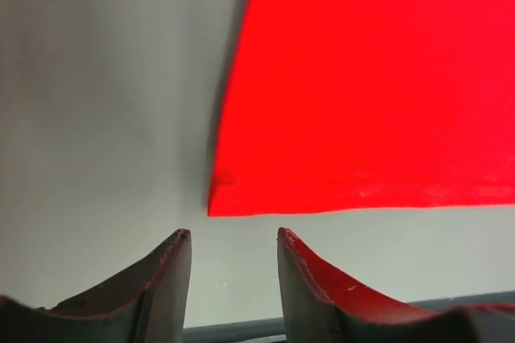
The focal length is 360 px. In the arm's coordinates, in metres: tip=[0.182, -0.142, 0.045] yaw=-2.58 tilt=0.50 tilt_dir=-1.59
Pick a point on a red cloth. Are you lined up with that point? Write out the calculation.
Red cloth: pixel (372, 93)
Spot straight below the gripper: (214, 200)
Offset right in the picture ≈ 0.080 m
Offset up in the picture ≈ 0.049 m
Picture right, in the arm's axes = (cos(yaw), sin(yaw)) = (cos(-2.58), sin(-2.58)) = (-0.846, -0.533)
Picture up, in the arm's axes = (-sin(yaw), cos(yaw)) = (0.533, -0.846)
Move = offset right · picture right + offset up · picture up = 0.080 · (-0.846, -0.533) + 0.049 · (0.533, -0.846) = (-0.042, -0.084) m
Target = tip + move = (0.182, -0.142) + (-0.042, -0.084) = (0.140, -0.226) m
Distance to move = √((-0.042)² + (-0.084)²) = 0.094 m
Lined up (within 0.02 m)? 0.094 ≥ 0.02, so no
